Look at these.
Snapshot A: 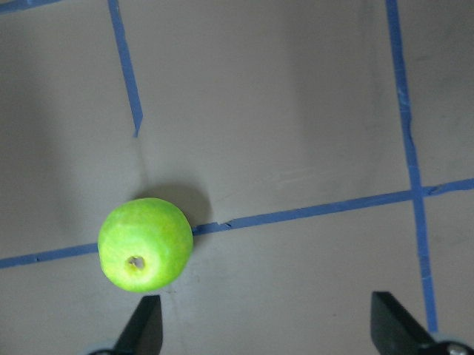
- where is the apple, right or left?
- left
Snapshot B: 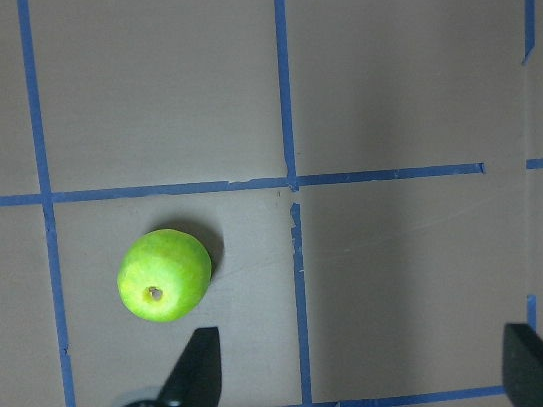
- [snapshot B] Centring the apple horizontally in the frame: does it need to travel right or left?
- right
